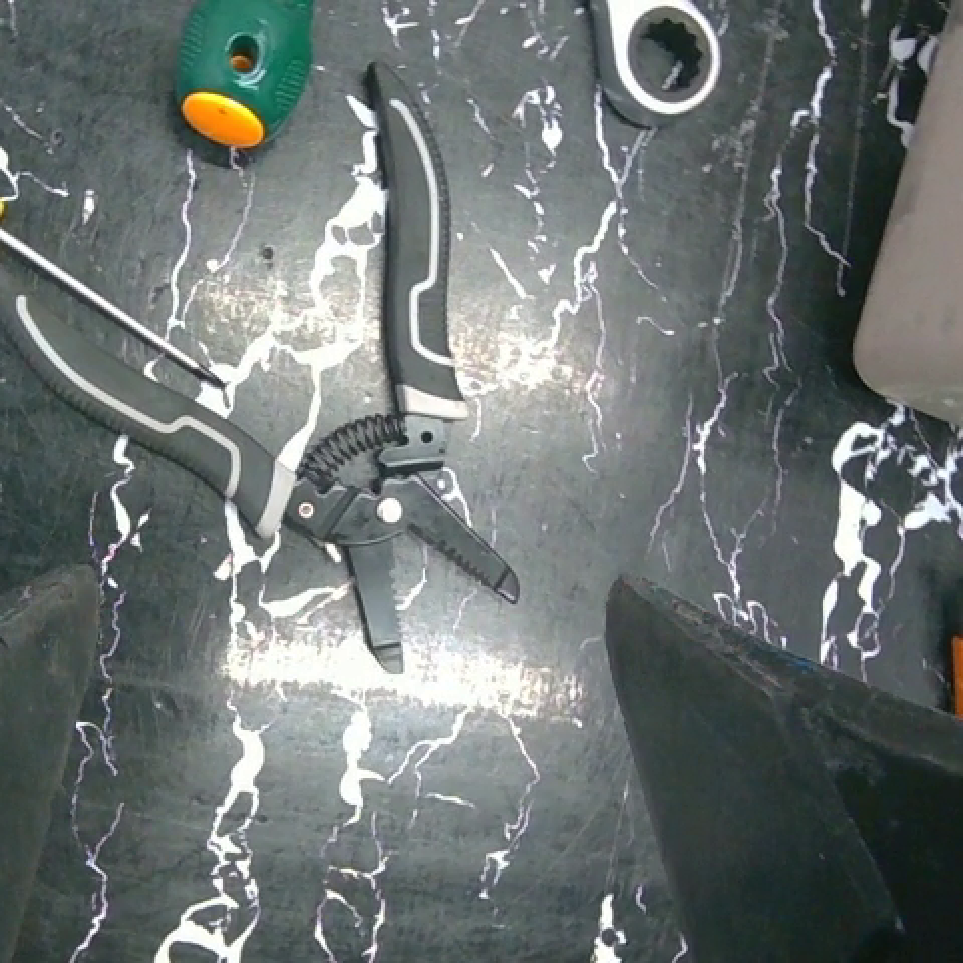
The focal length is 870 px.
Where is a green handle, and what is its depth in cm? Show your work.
Pixel: (243, 55)
Endpoints: (177, 74), (307, 74)
Span in pixels = 307 - 177 = 130 px
True span: about 3.3 cm
Depth = focal length * true span / span in pixels = 870 * 3.3 / 130 = 22.1 cm
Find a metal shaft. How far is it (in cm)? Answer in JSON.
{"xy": [91, 295], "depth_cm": 23.9}
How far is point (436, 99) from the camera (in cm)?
25.8
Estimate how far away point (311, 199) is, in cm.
25.2
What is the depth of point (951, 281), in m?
0.24
